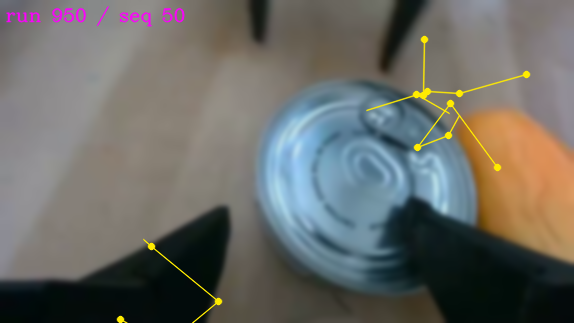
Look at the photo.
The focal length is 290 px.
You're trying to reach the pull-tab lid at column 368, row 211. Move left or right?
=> right
